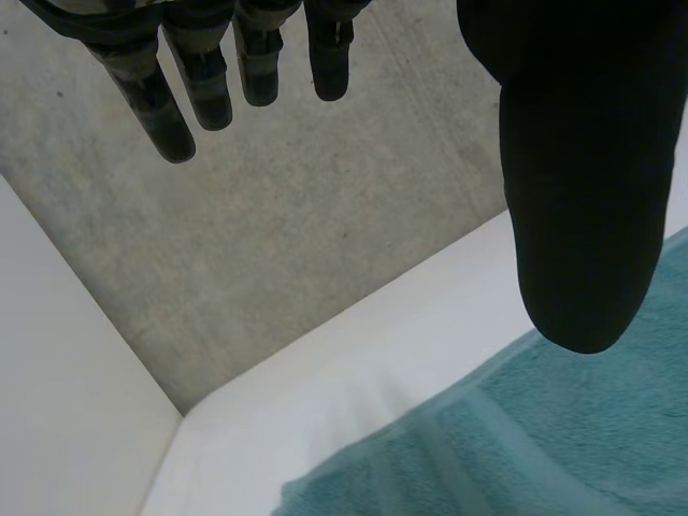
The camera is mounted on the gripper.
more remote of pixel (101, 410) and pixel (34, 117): pixel (34, 117)
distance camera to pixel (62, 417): 41.7 cm
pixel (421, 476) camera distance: 27.1 cm
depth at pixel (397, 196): 65.3 cm
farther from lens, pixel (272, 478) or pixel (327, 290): pixel (327, 290)
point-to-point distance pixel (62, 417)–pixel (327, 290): 36.7 cm
